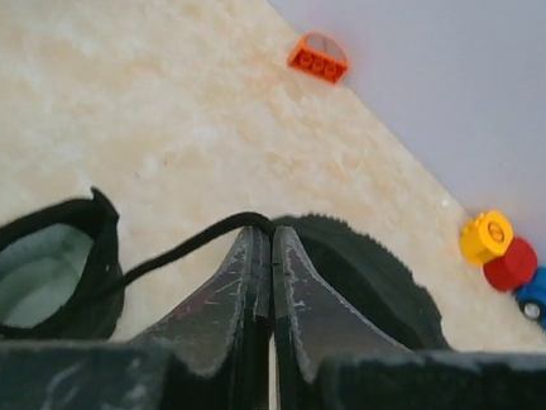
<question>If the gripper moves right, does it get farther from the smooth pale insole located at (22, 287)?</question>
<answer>yep</answer>
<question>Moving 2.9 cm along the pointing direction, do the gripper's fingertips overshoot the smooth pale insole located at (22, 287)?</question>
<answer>nope</answer>
